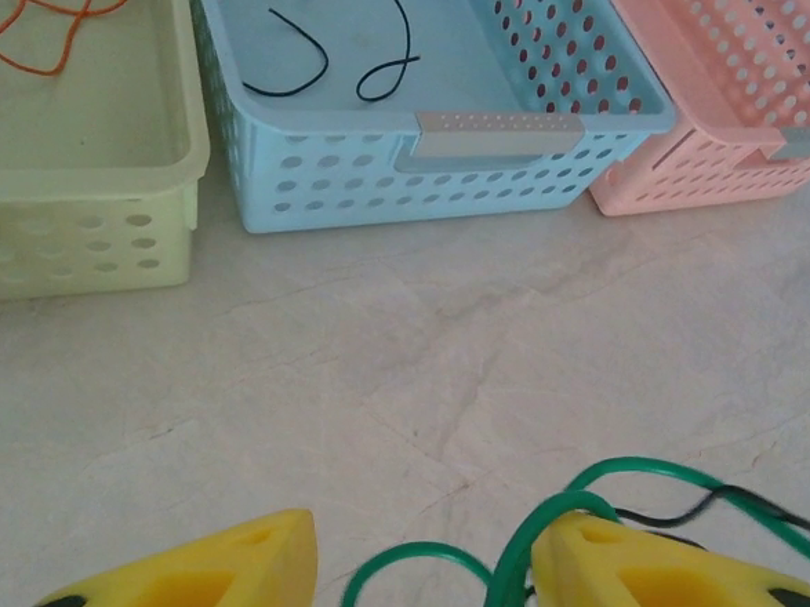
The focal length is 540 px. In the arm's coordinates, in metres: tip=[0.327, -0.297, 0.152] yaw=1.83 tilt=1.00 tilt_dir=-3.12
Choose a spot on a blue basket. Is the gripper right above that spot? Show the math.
Blue basket: pixel (527, 95)
Where the gripper would land: (302, 586)
Offset right in the image ≈ 0.111 m
Offset up in the image ≈ 0.284 m
Image right, in the arm's axes = (cos(yaw), sin(yaw)) = (cos(1.83), sin(1.83)) = (-0.256, 0.967)
Image up, in the arm's axes = (-sin(yaw), cos(yaw)) = (-0.967, -0.256)
Move = offset right * image right + offset up * image up = 0.111 * (-0.256, 0.967) + 0.284 * (-0.967, -0.256) = (-0.303, 0.035) m
New position = tip + move = (0.327, -0.297) + (-0.303, 0.035) = (0.024, -0.262) m
Distance to move = sqrt((-0.303)^2 + 0.035^2) = 0.305 m
Lined up (within 0.02 m)? 0.305 >= 0.02, so no
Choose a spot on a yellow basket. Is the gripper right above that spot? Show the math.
Yellow basket: pixel (98, 148)
Where the gripper would land: (302, 586)
Offset right in the image ≈ -0.111 m
Offset up in the image ≈ 0.179 m
Image right, in the arm's axes = (cos(yaw), sin(yaw)) = (cos(1.83), sin(1.83)) = (-0.256, 0.967)
Image up, in the arm's axes = (-sin(yaw), cos(yaw)) = (-0.967, -0.256)
Move = offset right * image right + offset up * image up = -0.111 * (-0.256, 0.967) + 0.179 * (-0.967, -0.256) = (-0.145, -0.153) m
New position = tip + move = (0.327, -0.297) + (-0.145, -0.153) = (0.182, -0.450) m
Distance to move = sqrt((-0.145)^2 + (-0.153)^2) = 0.211 m
Lined up (within 0.02 m)? 0.211 >= 0.02, so no
